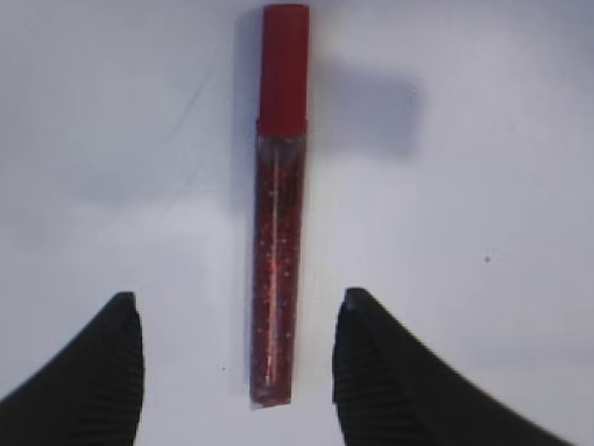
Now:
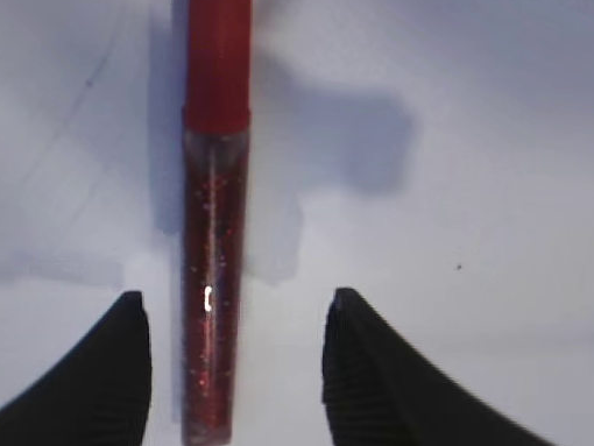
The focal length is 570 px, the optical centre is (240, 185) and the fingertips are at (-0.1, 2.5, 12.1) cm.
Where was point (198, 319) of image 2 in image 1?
[264, 286]
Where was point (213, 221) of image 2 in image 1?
[276, 205]
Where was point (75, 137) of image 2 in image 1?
[177, 141]
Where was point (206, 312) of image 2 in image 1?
[270, 281]
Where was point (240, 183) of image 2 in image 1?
[297, 177]
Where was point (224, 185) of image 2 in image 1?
[284, 177]
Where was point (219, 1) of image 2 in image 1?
[282, 40]
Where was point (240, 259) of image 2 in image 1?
[298, 237]
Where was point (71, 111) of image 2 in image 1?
[176, 122]
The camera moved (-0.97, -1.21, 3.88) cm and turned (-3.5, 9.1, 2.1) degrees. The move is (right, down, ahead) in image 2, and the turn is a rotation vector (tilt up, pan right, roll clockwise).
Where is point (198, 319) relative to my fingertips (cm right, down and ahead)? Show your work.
Same point in image 1: (264, 286)
Lens distortion: small
Without the rotation = (264, 286) rotated by (3.5, -9.1, -2.1) degrees = (176, 252)
Parallax in y = 252 - 319 = -67 px
Pixels from centre = 252 - 185 = 67 px
Depth = (focal length * move down - pixels from centre * move ahead) / parallax = (570 * (-1.21) - 67 * 3.88) / (-67) = (-689.7 - 259.96) / (-67) = -949.66 / (-67) = 14.2 cm
Right of the camera = (x - centre x) * depth / focal length = (198 - 240) * 14.2 / 570 = -1.0 cm
Down from the camera = (y - centre y) * depth / focal length = (319 - 185) * 14.2 / 570 = 3.3 cm
Offset = (right, down, depth) - fingertips = (-1.0, 3.3, 14.2) - (-0.1, 2.5, 12.1) = (-0.9, 0.8, 2.1) cm
Would the fingertips close on that exact spot? no
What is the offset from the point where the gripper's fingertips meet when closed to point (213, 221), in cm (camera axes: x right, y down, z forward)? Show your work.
Same point in image 1: (276, 205)
Lens distortion: small
Without the rotation = (276, 205) rotated by (3.5, -9.1, -2.1) degrees = (185, 170)
Parallax in y = 170 - 221 = -51 px
Pixels from centre = 170 - 185 = -15 px
Depth = (focal length * move down - pixels from centre * move ahead) / parallax = (570 * (-1.21) - (-15) * 3.88) / (-51) = (-689.7 - (-58.2)) / (-51) = -631.5 / (-51) = 12.4 cm
Right of the camera = (x - centre x) * depth / focal length = (213 - 240) * 12.4 / 570 = -0.6 cm
Down from the camera = (y - centre y) * depth / focal length = (221 - 185) * 12.4 / 570 = 0.8 cm
Offset = (right, down, depth) - fingertips = (-0.6, 0.8, 12.4) - (-0.1, 2.5, 12.1) = (-0.5, -1.7, 0.3) cm
Would the fingertips close on that exact spot? maybe
